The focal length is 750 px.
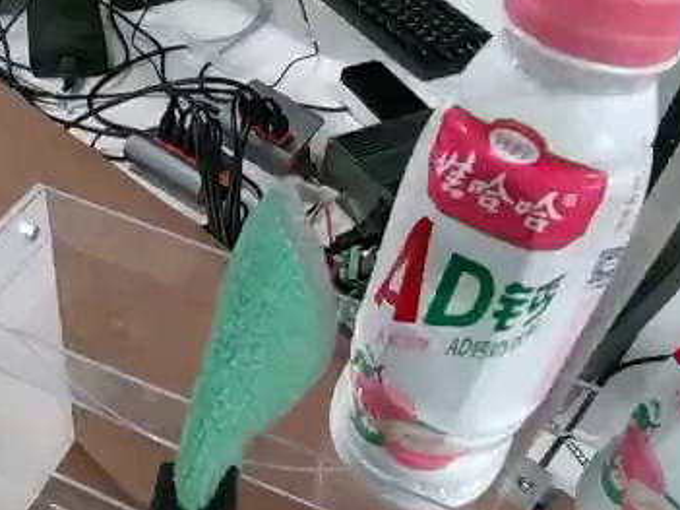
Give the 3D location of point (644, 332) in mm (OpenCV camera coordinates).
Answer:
(245, 63, 645)

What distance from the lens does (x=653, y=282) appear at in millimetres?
598

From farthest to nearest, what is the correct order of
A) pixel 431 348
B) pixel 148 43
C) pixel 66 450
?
pixel 148 43 → pixel 66 450 → pixel 431 348

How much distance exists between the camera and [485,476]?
10.44 inches

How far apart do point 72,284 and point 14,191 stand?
1.034ft

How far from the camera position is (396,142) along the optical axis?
68.2 centimetres

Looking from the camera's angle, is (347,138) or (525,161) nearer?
(525,161)

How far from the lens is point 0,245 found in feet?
0.998

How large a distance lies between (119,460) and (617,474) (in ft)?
1.046

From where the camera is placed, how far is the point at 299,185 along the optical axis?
695mm

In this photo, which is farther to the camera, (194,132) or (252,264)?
(194,132)

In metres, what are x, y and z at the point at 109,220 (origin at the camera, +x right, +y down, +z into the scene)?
(-0.103, -0.016, 0.324)

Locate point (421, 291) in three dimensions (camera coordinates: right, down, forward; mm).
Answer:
(22, 10, 214)

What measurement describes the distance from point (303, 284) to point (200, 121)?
0.502 meters

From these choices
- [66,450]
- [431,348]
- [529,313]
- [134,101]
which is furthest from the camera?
[134,101]

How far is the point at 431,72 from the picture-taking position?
34.40 inches

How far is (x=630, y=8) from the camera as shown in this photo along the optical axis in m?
0.156

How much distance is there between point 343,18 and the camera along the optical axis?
95.8 cm

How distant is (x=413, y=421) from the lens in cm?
24.5

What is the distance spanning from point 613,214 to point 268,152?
1.778 ft

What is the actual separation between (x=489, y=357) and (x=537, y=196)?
0.054 meters

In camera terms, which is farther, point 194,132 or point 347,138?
point 347,138
